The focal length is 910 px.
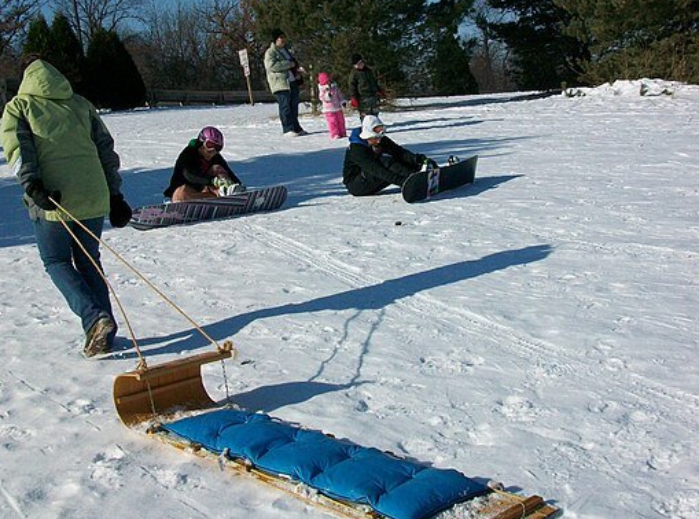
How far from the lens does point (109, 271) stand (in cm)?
740

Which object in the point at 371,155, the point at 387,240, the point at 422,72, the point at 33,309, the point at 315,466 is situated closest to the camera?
the point at 315,466

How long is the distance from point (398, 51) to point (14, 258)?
52.9 ft

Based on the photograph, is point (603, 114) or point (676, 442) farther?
point (603, 114)

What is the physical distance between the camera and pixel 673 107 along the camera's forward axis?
52.3ft

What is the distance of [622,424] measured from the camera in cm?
390

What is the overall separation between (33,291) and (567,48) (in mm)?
26397

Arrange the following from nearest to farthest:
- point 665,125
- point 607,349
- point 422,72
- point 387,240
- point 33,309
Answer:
point 607,349 < point 33,309 < point 387,240 < point 665,125 < point 422,72

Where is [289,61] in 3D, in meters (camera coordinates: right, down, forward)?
(-1.06, -3.47, 15.93)

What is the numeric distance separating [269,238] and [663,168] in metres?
4.53

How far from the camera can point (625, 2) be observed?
21305 mm

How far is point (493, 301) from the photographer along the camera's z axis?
5.91m

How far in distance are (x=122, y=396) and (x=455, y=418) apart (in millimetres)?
1539

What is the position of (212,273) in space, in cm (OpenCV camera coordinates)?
(-109, 11, 715)

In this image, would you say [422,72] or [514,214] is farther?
[422,72]

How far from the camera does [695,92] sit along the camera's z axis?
17826 mm

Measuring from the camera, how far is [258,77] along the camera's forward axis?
42713mm

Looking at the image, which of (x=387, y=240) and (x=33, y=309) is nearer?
(x=33, y=309)

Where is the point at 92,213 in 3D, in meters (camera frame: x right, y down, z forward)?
(-1.50, -0.27, 5.24)

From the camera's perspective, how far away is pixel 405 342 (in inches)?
205

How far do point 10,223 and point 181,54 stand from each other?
149 feet

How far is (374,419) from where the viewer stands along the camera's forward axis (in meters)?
4.12

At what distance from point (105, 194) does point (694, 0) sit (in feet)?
64.7
